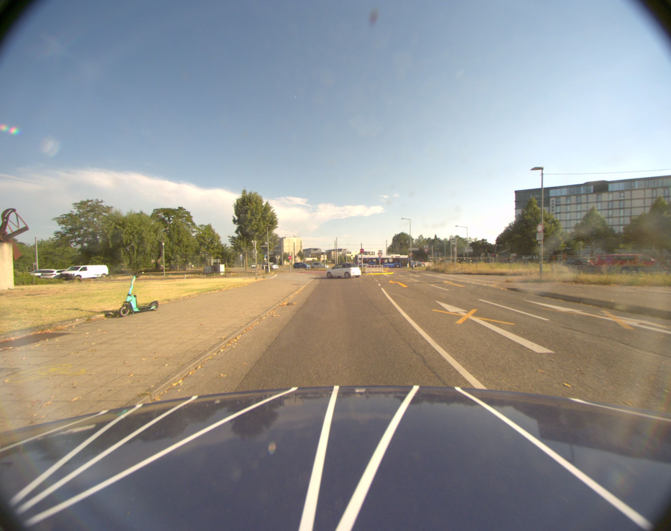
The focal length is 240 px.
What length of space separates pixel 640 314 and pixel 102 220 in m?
54.3

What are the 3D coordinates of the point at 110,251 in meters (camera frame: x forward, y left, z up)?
(38.85, 37.39, 2.80)

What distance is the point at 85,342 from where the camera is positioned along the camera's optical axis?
192 inches

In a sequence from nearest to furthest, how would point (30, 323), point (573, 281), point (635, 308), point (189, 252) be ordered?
1. point (30, 323)
2. point (635, 308)
3. point (573, 281)
4. point (189, 252)

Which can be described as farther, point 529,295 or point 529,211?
point 529,211

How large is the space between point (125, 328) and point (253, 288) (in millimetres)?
9124

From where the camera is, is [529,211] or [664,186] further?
[664,186]

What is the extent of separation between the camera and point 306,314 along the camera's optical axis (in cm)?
778

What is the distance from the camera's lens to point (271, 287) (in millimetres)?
15323

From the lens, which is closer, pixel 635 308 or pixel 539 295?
pixel 635 308

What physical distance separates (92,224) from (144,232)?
1163 centimetres

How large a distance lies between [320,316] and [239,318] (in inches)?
95.3

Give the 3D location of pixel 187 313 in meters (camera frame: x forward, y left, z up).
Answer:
(7.68, 4.88, -1.47)

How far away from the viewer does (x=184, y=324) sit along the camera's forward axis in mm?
6405

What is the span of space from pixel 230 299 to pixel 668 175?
139 m

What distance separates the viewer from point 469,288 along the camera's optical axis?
1314 centimetres

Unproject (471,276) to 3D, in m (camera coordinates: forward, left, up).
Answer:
(24.44, -14.01, -0.84)

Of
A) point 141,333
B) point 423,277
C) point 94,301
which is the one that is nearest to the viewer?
point 141,333

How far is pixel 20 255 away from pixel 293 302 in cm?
1633

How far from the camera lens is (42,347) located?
464cm

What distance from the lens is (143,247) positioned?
39.3 metres

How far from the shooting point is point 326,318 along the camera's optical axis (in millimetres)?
7147

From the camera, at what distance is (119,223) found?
3824cm
